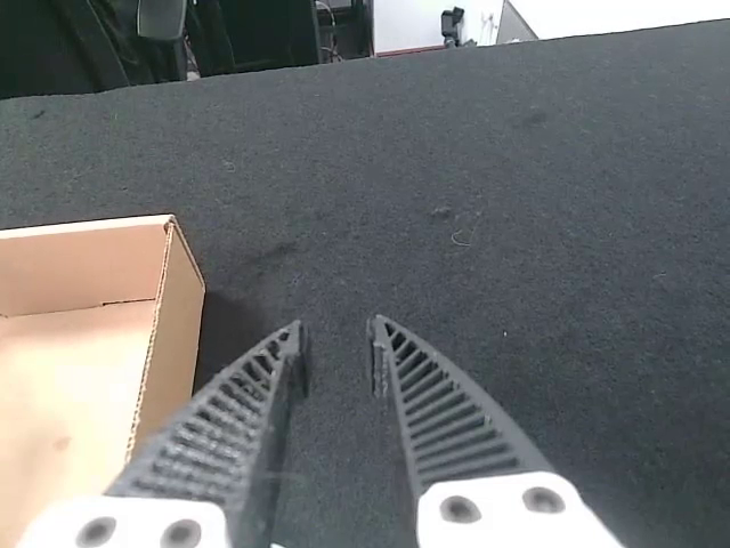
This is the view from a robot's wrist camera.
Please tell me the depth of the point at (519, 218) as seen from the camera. 26.7 cm
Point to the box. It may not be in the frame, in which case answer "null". (102, 344)
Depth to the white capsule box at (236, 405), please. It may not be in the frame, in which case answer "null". null
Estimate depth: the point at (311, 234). 27.5 cm
